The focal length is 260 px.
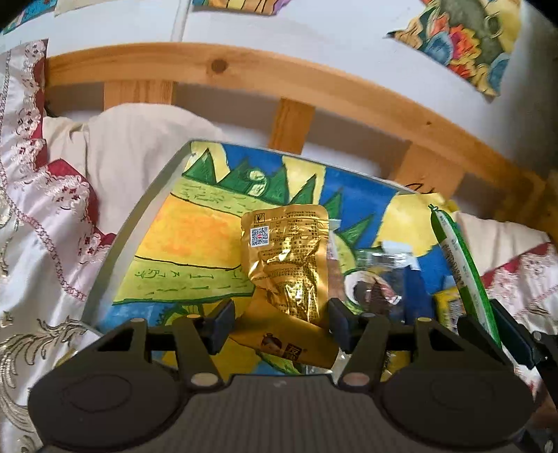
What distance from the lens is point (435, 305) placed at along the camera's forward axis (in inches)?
9.10

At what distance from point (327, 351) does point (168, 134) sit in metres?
0.29

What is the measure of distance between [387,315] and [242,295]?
0.438 feet

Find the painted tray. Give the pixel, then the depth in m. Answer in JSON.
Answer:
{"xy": [146, 213], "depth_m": 0.235}

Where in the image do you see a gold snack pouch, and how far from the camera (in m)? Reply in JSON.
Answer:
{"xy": [287, 268], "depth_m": 0.148}

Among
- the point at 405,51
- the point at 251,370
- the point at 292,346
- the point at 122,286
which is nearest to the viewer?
the point at 292,346

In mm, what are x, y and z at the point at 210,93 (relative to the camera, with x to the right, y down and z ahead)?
(-92, -192, 286)

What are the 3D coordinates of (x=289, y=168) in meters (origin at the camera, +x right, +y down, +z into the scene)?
(0.011, -0.088, 0.303)

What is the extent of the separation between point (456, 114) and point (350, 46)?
0.698 feet

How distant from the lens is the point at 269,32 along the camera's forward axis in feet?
0.89

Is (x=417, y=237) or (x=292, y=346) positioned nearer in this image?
(x=292, y=346)

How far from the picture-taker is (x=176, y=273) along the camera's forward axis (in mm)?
221

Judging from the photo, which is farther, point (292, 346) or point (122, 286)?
point (122, 286)

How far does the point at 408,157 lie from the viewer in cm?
32.0

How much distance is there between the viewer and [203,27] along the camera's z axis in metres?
0.26

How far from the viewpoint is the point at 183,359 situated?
0.224ft

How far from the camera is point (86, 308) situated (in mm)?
156

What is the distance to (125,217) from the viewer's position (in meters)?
0.24

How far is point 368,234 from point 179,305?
21.4 cm
